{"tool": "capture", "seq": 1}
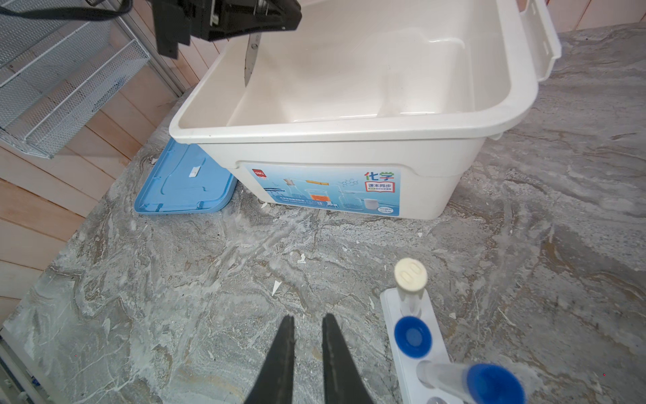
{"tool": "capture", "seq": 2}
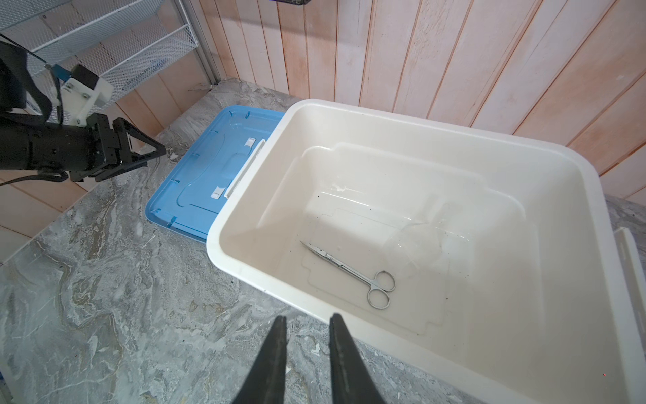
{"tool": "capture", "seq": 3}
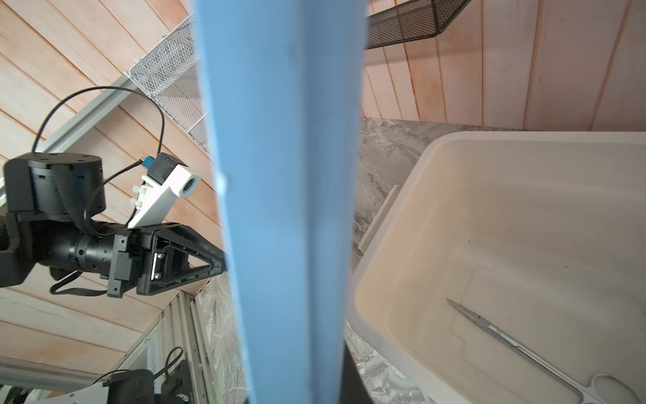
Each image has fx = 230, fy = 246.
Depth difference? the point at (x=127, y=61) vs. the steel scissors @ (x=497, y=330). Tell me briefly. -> Roughly 0.214 metres farther from the camera.
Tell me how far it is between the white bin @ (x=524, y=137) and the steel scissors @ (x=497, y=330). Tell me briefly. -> Close to 0.211 metres.
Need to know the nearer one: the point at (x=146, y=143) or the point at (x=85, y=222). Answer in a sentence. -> The point at (x=85, y=222) sits closer.
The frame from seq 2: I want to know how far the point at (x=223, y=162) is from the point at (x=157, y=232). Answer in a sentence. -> It comes to 0.183 metres.
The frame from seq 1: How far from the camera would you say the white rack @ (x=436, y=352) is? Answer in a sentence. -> It's 0.184 metres away.
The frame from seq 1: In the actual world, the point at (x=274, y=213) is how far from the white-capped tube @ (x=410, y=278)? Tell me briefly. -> Approximately 0.270 metres.
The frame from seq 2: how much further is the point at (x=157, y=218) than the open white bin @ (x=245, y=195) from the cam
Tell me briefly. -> Around 0.196 metres deeper.
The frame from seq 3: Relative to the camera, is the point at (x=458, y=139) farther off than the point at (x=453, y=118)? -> No.
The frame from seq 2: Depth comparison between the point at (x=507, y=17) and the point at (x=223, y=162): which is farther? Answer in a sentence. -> The point at (x=223, y=162) is more distant.
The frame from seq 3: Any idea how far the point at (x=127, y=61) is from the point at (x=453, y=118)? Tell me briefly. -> approx 0.715 metres
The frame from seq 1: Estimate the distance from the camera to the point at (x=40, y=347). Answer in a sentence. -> I'd say 0.385 metres.
